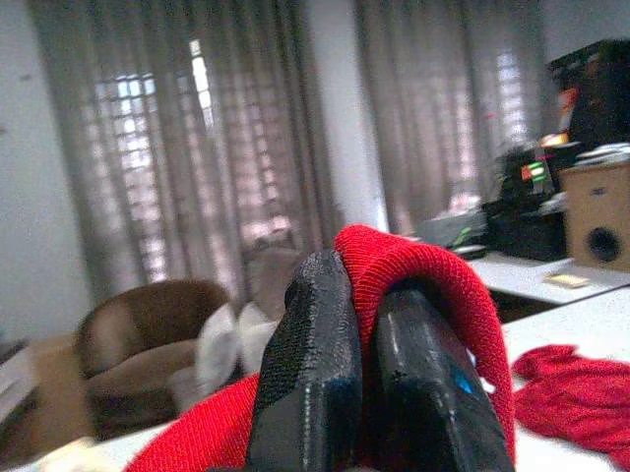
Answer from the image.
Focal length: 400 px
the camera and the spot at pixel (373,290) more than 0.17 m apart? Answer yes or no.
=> no
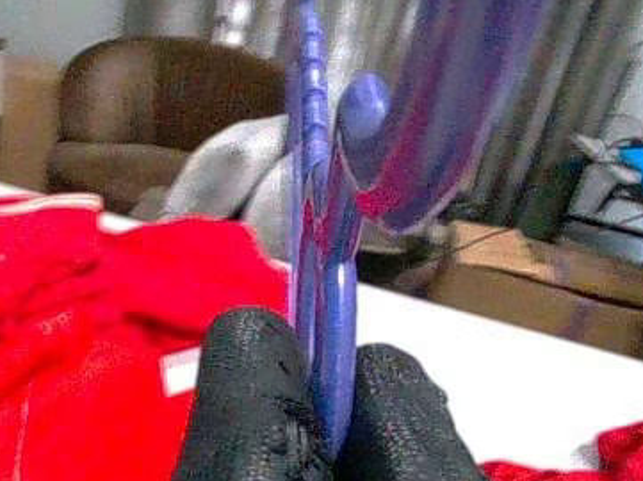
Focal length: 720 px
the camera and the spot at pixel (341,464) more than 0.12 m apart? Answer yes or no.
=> no
